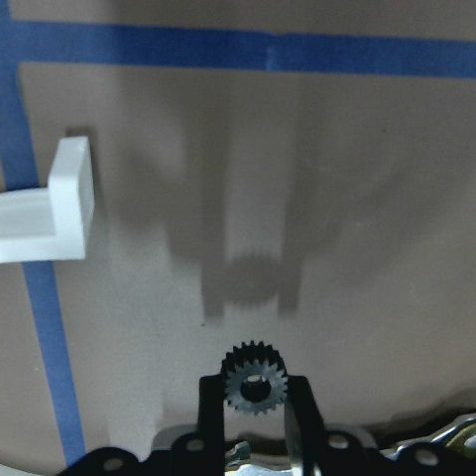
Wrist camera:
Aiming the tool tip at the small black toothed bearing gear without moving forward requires 1 mm to the left and 17 mm up.
